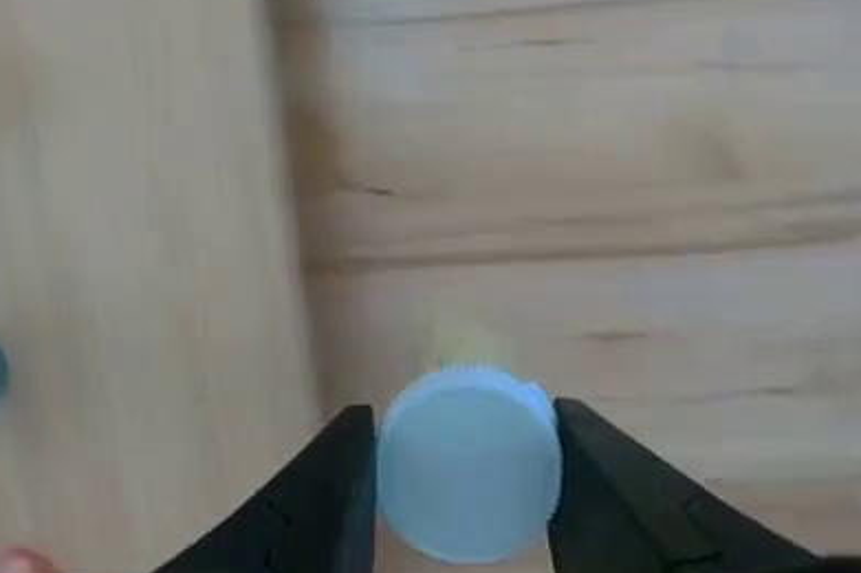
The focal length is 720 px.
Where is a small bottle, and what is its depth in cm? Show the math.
Location: (470, 463)
Edges: (379, 446), (558, 446)
Apparent span = 558 − 379 = 179 px
True span ≈ 2.3 cm
Depth = focal length × true span / apparent span = 720 × 2.3 / 179 = 9.3 cm
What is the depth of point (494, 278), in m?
0.22
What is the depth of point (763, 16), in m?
0.19
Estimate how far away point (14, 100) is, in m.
0.18
